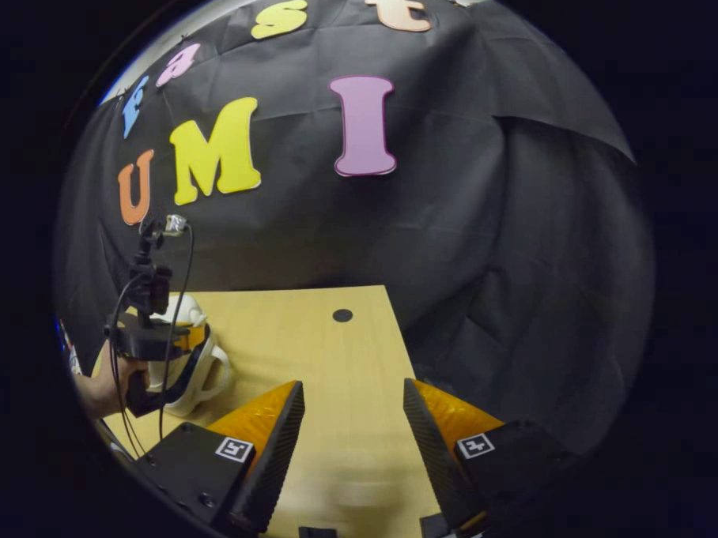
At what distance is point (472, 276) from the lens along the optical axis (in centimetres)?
93.1

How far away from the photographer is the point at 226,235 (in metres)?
0.74

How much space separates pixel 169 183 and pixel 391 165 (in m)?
0.73

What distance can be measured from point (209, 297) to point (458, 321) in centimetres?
104.1

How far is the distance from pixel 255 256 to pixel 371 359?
20.90 inches

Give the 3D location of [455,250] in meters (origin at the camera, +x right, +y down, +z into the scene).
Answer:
(0.349, -0.075, 0.865)

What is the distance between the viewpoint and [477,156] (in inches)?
28.34

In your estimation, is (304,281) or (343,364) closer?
(343,364)

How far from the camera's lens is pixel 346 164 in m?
0.66

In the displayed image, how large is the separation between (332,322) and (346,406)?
0.30 meters

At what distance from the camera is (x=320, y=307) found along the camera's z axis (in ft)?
2.53

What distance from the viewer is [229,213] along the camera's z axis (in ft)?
2.33

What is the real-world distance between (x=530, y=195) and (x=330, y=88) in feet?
2.44

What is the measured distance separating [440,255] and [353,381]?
1.883 feet

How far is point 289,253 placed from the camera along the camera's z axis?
80.6 cm

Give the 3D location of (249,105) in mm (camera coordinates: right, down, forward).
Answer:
(-316, -547, 540)

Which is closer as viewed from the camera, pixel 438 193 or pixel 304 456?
pixel 304 456

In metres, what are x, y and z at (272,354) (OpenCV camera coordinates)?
(-0.219, 0.245, 0.582)

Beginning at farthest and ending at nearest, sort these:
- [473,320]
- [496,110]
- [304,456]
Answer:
[473,320]
[496,110]
[304,456]

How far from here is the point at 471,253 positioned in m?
0.89

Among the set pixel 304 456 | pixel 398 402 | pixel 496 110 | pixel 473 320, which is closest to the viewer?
pixel 304 456

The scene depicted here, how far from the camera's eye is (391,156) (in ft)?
2.18

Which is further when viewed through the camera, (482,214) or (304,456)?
(482,214)
